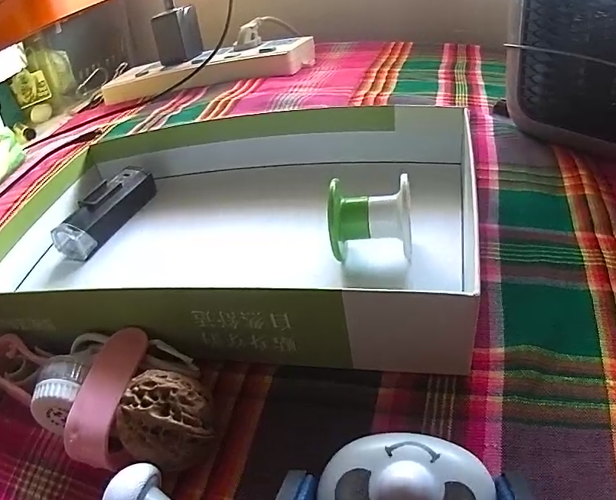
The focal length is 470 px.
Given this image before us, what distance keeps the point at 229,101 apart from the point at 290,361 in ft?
1.019

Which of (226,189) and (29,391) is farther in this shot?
(226,189)

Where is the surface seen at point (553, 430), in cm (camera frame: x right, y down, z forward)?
(7.2, 5.2, 11.8)

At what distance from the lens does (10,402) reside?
0.171m

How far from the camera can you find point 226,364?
0.534 ft

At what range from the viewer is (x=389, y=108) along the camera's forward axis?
0.238 m

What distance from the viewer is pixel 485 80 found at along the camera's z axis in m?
0.383

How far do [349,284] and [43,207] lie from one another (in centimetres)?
19.8

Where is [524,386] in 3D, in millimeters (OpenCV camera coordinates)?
(68, 42, 132)

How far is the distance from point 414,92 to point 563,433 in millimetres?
310

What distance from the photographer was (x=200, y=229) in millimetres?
235

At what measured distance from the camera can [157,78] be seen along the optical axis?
1.632 feet

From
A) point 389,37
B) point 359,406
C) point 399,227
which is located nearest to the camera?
point 359,406

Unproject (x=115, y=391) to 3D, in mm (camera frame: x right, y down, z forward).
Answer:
(-62, 40, 134)

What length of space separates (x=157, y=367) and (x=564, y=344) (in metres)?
0.139

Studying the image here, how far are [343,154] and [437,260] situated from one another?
0.100 metres

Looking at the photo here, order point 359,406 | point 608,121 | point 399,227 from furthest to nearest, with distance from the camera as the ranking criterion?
point 608,121 > point 399,227 > point 359,406

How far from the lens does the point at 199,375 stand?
15.1cm

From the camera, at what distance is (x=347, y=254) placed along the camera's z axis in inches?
7.73

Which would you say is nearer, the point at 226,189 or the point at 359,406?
the point at 359,406

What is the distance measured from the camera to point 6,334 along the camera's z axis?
0.185 meters

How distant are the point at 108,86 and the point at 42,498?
51.0 cm

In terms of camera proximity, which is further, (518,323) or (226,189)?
(226,189)
